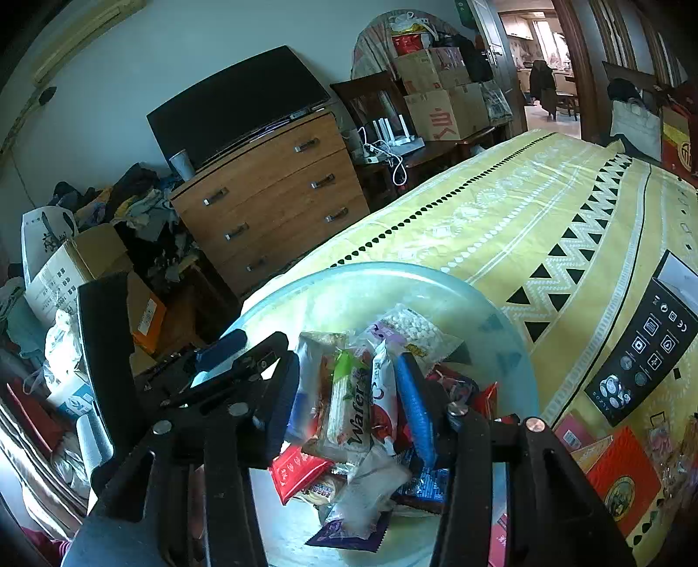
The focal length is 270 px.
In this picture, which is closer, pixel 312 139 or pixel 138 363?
pixel 138 363

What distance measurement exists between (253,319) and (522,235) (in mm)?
498

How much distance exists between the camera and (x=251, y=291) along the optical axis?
118.6 centimetres

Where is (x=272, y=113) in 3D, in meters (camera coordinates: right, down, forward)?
(-0.360, -0.835, 1.030)

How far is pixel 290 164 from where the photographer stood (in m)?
1.01

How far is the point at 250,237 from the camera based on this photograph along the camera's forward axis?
3.537 feet

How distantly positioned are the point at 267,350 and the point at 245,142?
44.07 inches

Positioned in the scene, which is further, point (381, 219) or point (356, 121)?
point (356, 121)

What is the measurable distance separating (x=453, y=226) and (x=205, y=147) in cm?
110.2

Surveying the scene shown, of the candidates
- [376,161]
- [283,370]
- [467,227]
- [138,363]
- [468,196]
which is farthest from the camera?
[376,161]

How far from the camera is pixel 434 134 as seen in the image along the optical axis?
134.2 centimetres

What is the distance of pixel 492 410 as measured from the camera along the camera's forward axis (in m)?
0.18

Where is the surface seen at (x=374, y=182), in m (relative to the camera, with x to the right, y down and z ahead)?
(0.138, -0.570, 1.341)

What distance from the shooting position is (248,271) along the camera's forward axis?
114.1 centimetres

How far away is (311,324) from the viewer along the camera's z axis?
0.35 metres

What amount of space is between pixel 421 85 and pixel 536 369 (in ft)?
5.34

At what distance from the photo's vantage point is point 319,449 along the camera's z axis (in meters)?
0.20
